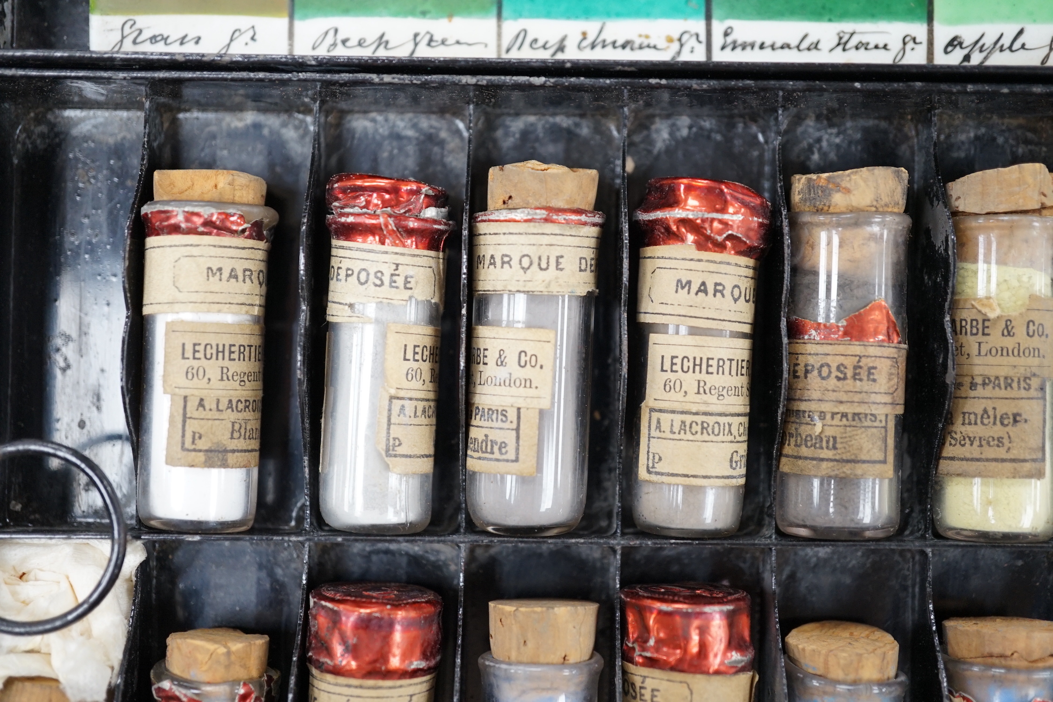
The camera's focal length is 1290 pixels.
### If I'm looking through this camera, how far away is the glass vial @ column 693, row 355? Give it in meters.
about 0.196 m

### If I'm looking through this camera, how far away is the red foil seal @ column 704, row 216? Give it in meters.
about 0.196 m

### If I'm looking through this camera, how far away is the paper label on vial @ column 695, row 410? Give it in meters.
about 0.196 m

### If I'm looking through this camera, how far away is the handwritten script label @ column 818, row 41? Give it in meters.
about 0.221 m

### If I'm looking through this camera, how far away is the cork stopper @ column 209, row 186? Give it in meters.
about 0.199 m

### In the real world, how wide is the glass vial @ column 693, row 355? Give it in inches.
about 0.6 in

